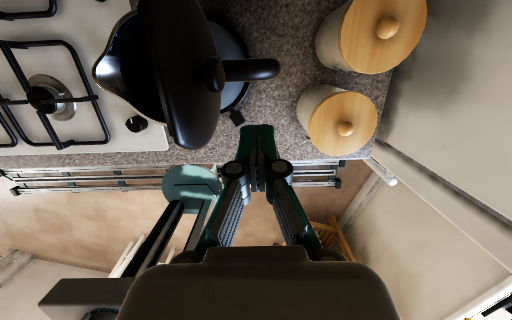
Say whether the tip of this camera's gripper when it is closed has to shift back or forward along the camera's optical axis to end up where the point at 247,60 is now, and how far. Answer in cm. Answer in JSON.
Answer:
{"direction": "forward", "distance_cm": 7.4}

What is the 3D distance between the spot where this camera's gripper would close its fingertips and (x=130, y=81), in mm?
222

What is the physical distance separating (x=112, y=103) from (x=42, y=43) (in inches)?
5.62

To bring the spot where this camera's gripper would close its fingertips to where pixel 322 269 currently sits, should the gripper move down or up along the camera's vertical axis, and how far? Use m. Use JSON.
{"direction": "down", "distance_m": 0.037}

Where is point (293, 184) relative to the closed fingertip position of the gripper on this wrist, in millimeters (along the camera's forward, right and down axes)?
(1446, 310, 211)

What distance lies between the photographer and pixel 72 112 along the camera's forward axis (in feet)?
1.430

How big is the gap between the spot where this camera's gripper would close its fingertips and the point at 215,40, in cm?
16.8

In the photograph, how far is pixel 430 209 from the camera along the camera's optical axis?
1070 mm

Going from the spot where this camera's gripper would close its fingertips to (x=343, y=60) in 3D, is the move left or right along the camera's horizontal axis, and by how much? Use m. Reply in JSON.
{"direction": "right", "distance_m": 0.125}

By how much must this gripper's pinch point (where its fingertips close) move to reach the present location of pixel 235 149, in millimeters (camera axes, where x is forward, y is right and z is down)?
(344, -53, -19)

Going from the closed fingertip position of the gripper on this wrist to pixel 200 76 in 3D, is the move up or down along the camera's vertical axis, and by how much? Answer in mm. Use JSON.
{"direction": "up", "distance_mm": 50}

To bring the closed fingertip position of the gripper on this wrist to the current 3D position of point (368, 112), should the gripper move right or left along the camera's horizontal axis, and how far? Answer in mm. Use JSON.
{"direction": "right", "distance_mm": 175}

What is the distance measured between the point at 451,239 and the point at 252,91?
48.33 inches

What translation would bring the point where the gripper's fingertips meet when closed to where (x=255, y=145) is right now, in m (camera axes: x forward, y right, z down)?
(-0.017, -0.001, -0.001)

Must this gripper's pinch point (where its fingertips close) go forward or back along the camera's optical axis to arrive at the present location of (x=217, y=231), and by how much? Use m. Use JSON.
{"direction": "back", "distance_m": 0.061}

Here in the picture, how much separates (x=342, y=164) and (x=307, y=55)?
1.236 m

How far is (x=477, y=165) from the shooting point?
27.7 centimetres

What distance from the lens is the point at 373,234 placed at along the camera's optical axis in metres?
1.392

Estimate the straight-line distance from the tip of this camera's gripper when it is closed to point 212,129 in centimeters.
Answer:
6.3

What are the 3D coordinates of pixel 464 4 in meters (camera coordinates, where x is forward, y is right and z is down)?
(0.288, 0.315, -0.235)
